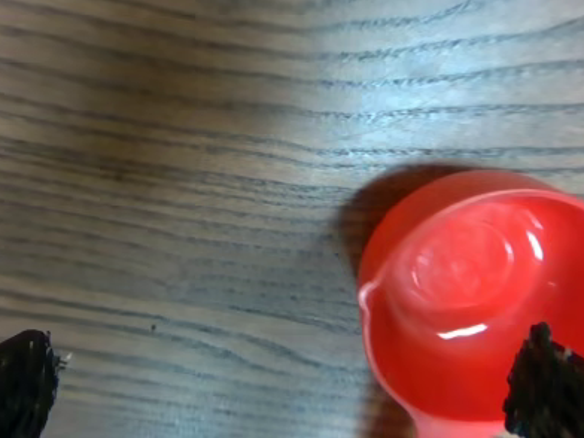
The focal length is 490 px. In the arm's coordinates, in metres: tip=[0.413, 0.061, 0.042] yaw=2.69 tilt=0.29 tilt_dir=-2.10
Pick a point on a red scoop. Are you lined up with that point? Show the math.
Red scoop: pixel (496, 256)
Going straight down, the gripper lands at: (285, 278)
Error right in the picture: about 0.059 m
Error up in the picture: about 0.009 m
Picture right, in the arm's axes = (cos(yaw), sin(yaw)) = (cos(2.69), sin(2.69)) = (-0.900, 0.436)
Picture up, in the arm's axes = (-sin(yaw), cos(yaw)) = (-0.436, -0.900)
Move = error right * picture right + error up * picture up = 0.059 * (-0.900, 0.436) + 0.009 * (-0.436, -0.900) = (-0.057, 0.018) m
Goal = tip + move = (0.413, 0.061) + (-0.057, 0.018) = (0.356, 0.079) m
Length of the move = sqrt((-0.057)^2 + 0.018^2) = 0.060 m
Lined up (within 0.02 m)? 0.060 >= 0.02, so no
